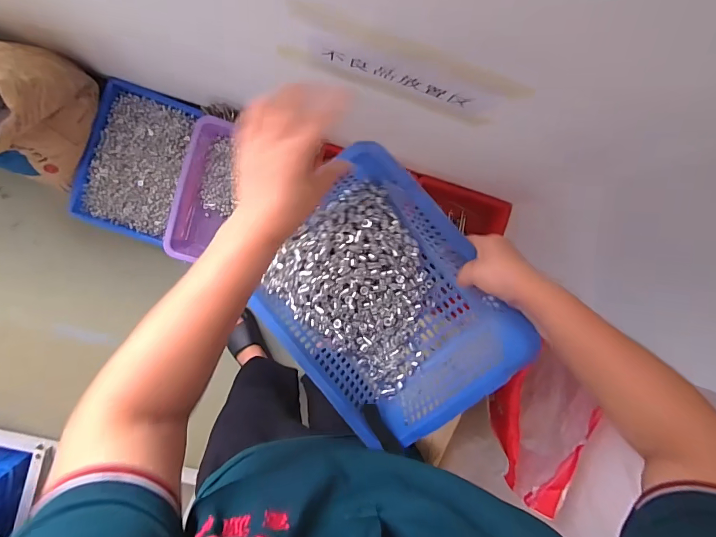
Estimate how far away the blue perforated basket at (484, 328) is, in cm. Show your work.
Endpoints: (341, 153), (522, 368)
Real size ≈ 38.6 cm
Size in pixels = √((522 − 341)² + (368 − 153)²) = 281 px
Focal length ≈ 400 px
Distance from the camera = focal length × real size ÷ size in pixels = 400 × 38.6 ÷ 281 = 54.9 cm
